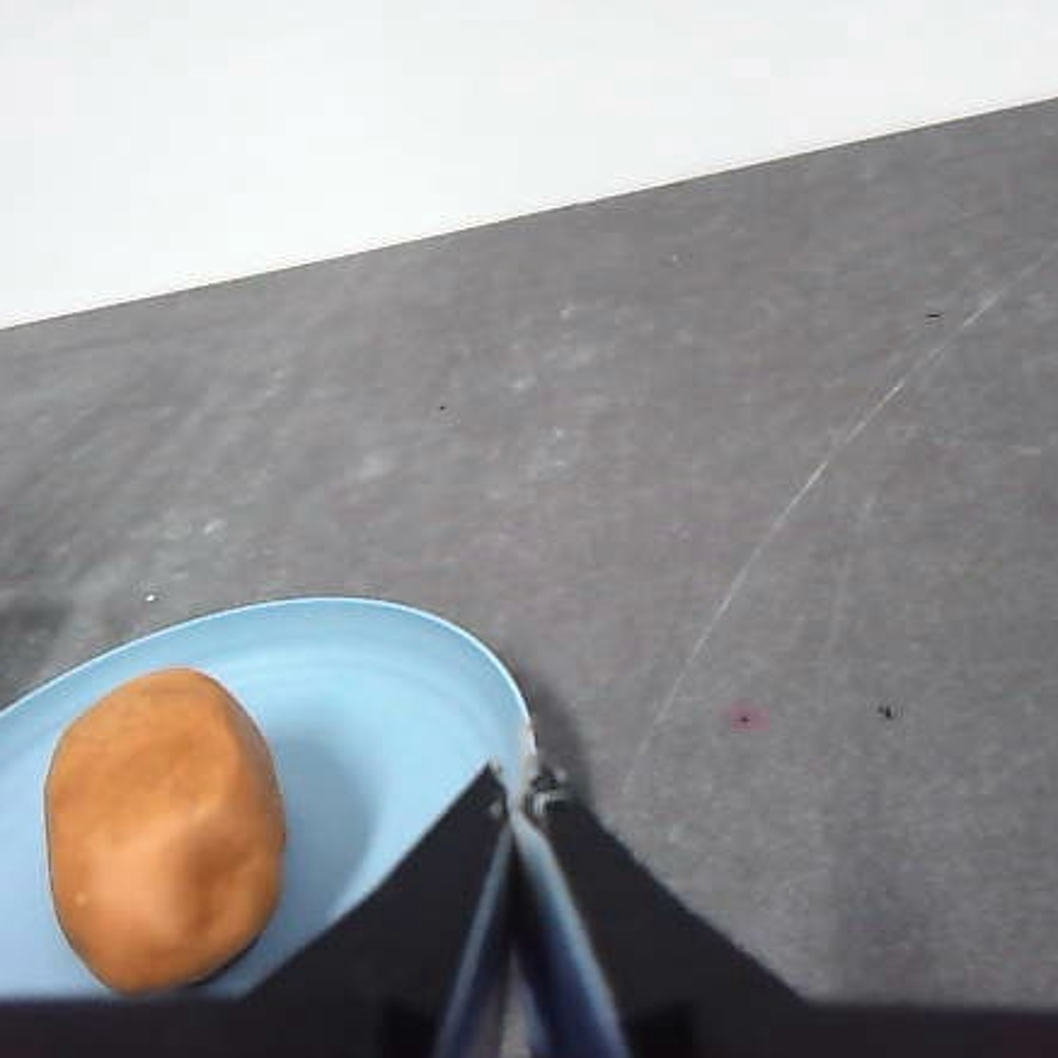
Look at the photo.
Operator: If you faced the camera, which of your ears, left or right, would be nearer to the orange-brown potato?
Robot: right
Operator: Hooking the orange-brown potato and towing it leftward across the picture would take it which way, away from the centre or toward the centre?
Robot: away from the centre
